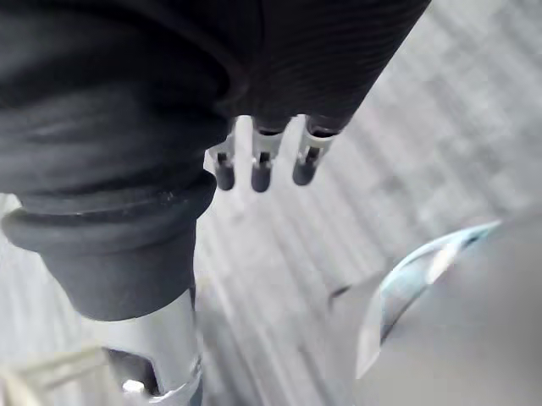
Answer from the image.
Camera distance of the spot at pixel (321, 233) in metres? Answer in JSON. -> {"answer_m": 0.577}
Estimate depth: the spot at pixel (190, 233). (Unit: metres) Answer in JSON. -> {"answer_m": 0.070}
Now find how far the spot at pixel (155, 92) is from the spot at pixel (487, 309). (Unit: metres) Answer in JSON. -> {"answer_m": 0.210}
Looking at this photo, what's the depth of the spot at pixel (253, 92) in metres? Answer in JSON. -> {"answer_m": 0.072}
